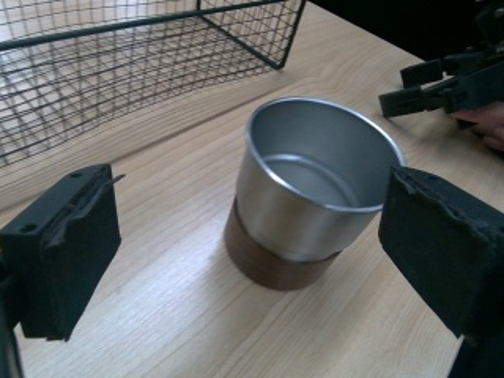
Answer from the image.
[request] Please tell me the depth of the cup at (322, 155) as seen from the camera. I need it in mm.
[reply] 209 mm
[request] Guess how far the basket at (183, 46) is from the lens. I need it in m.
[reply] 0.365 m
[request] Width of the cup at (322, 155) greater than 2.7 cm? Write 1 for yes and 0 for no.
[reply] 1
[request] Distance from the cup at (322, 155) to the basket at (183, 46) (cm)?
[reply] 23.0 cm
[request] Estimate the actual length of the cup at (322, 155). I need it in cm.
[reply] 11.0 cm
